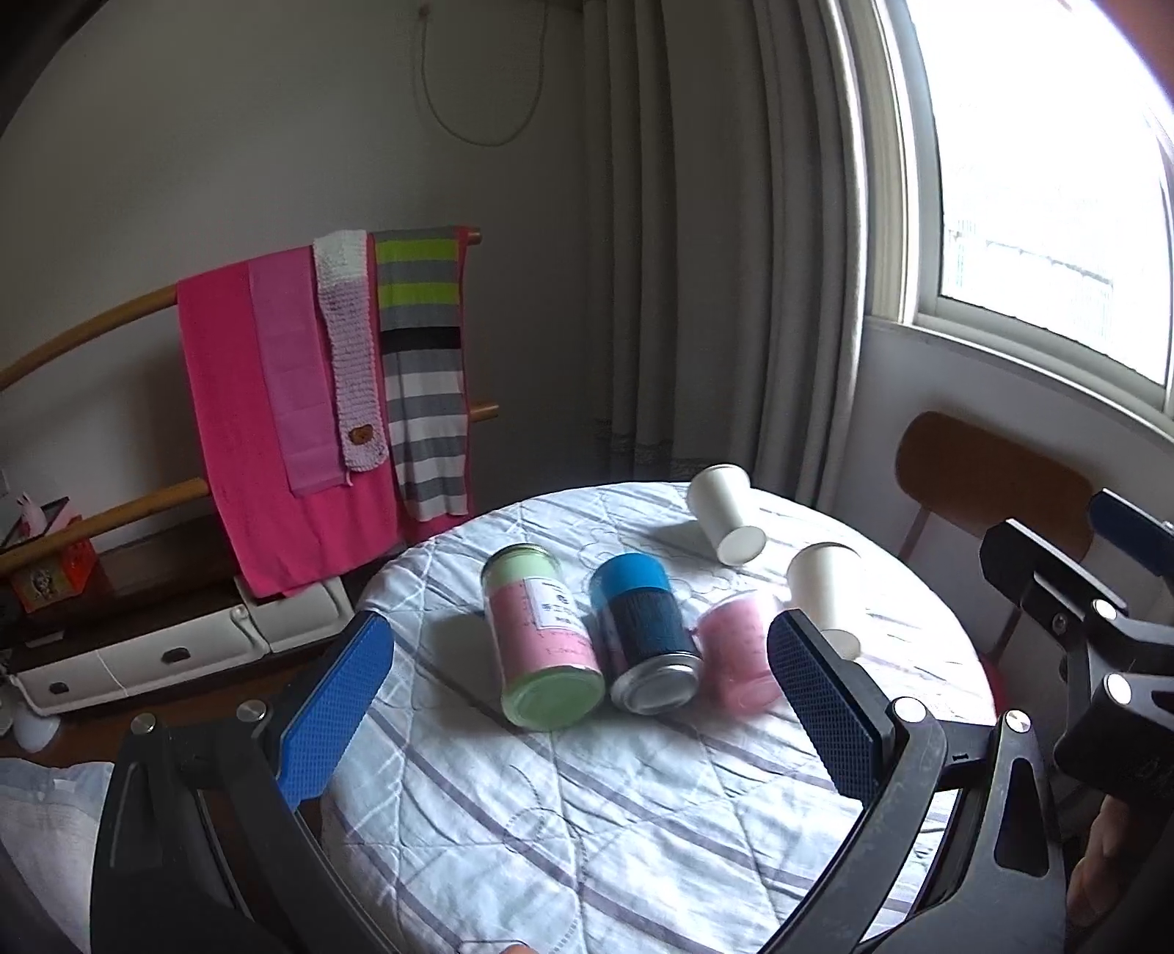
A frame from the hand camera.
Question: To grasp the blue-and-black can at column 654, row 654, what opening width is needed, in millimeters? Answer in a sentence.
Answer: The width of the blue-and-black can at column 654, row 654 is 54 millimeters.

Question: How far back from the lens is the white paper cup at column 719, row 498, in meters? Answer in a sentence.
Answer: The camera is separated from the white paper cup at column 719, row 498 by 0.430 meters.

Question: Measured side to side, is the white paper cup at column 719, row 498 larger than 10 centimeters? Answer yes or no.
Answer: No.

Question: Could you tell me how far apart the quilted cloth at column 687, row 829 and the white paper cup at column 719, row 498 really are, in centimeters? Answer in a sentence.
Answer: From the quilted cloth at column 687, row 829 to the white paper cup at column 719, row 498 it is 30.6 centimeters.

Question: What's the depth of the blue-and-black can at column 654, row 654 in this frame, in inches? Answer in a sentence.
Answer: From where the picture was taken, the blue-and-black can at column 654, row 654 is about 10.3 inches away.

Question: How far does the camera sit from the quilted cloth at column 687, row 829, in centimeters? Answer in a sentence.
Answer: The camera sees the quilted cloth at column 687, row 829 at a depth of 19.7 centimeters.

